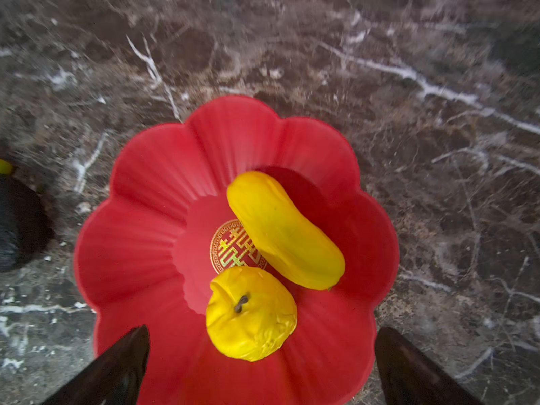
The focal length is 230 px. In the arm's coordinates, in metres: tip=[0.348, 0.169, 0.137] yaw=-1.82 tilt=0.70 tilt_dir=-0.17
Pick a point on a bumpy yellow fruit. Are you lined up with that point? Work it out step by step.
Bumpy yellow fruit: at (252, 307)
Spot straight below the gripper: (264, 306)
Offset right in the picture ≈ -0.007 m
Offset up in the picture ≈ 0.000 m
Picture right, in the arm's axes = (cos(yaw), sin(yaw)) = (cos(-1.82), sin(-1.82)) = (-0.247, -0.969)
Picture up, in the arm's axes = (-sin(yaw), cos(yaw)) = (0.969, -0.247)
Move = offset right × picture right + offset up × picture up = -0.007 × (-0.247, -0.969) + 0.000 × (0.969, -0.247) = (0.002, 0.007) m
Goal = tip + move = (0.348, 0.169) + (0.002, 0.007) = (0.350, 0.176) m
Length of the move = √(0.002² + 0.007²) = 0.007 m
Lined up (within 0.02 m)? 0.007 < 0.02, so yes
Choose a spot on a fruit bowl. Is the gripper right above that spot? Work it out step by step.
Fruit bowl: at (162, 235)
Spot straight below the gripper: (264, 306)
Offset right in the picture ≈ -0.102 m
Offset up in the picture ≈ 0.053 m
Picture right, in the arm's axes = (cos(yaw), sin(yaw)) = (cos(-1.82), sin(-1.82)) = (-0.247, -0.969)
Picture up, in the arm's axes = (-sin(yaw), cos(yaw)) = (0.969, -0.247)
Move = offset right × picture right + offset up × picture up = -0.102 × (-0.247, -0.969) + 0.053 × (0.969, -0.247) = (0.077, 0.086) m
Goal = tip + move = (0.348, 0.169) + (0.077, 0.086) = (0.425, 0.255) m
Length of the move = √(0.077² + 0.086²) = 0.115 m
Lined up (within 0.02 m)? 0.115 ≥ 0.02, so no
